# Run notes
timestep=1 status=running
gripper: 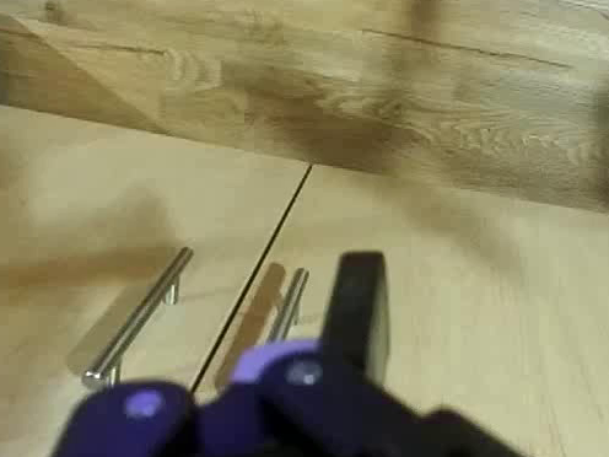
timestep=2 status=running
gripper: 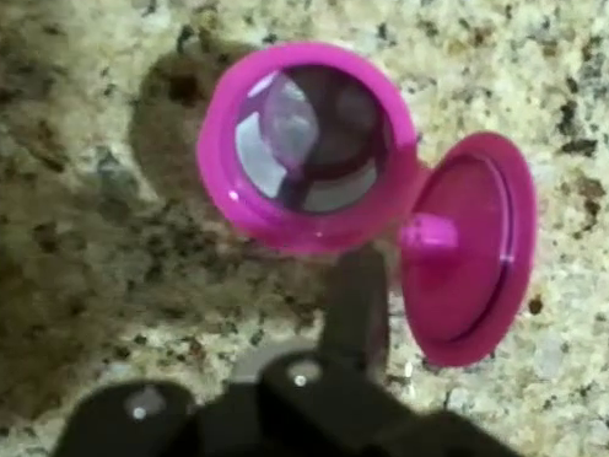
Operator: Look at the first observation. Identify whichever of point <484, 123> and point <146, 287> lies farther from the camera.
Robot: Point <484, 123>.
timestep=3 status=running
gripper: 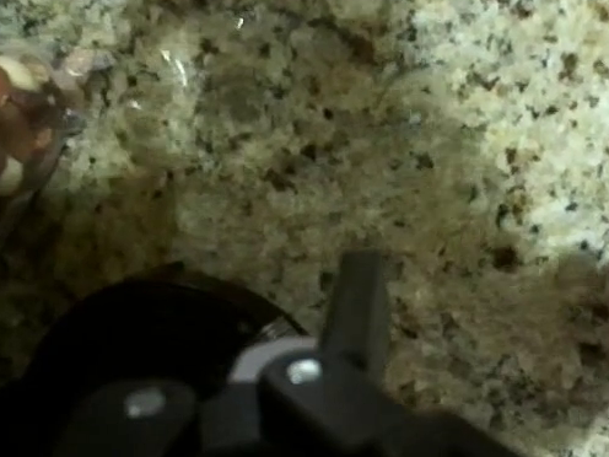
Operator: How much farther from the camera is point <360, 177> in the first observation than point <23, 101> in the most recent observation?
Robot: 18.7 inches.
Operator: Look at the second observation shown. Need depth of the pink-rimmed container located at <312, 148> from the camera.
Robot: 9.3 inches.
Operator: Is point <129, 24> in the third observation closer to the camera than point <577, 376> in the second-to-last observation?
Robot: No.
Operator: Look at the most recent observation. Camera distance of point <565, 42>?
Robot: 10.5 inches.
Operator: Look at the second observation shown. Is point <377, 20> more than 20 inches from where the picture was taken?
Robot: No.
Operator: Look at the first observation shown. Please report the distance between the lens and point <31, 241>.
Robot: 23.2 inches.
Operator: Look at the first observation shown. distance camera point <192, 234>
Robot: 24.8 inches.
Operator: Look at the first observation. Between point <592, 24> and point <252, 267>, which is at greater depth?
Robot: Point <592, 24>.
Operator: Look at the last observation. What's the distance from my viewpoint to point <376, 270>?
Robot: 5.9 inches.
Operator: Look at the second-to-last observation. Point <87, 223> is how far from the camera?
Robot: 11.0 inches.
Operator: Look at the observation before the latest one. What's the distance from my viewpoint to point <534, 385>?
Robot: 11.1 inches.
